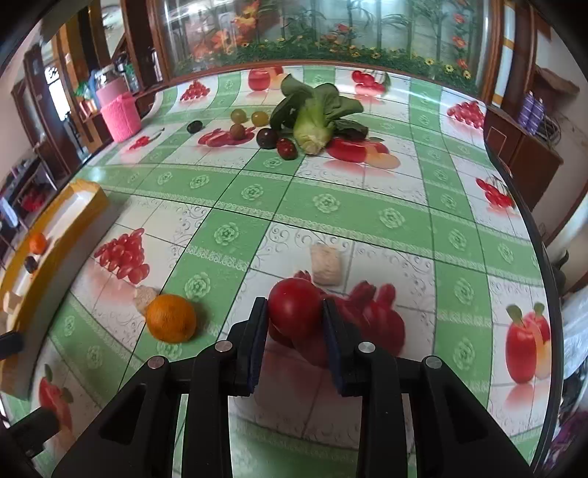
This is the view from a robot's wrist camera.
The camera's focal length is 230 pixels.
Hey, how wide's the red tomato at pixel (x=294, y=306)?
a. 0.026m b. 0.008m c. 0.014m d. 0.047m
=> a.
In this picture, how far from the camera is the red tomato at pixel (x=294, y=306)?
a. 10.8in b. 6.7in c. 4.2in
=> c.
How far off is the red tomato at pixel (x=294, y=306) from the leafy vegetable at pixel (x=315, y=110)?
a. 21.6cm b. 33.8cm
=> a.
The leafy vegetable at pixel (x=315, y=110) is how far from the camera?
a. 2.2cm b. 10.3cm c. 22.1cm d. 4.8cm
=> c.
